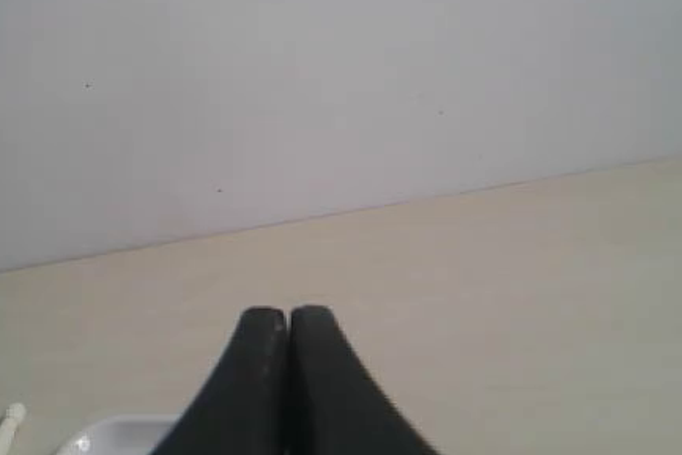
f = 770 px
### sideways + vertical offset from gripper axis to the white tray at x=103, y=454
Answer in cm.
Left 10.2 cm; down 25.2 cm.

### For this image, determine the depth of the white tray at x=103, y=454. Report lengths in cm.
45.6 cm.

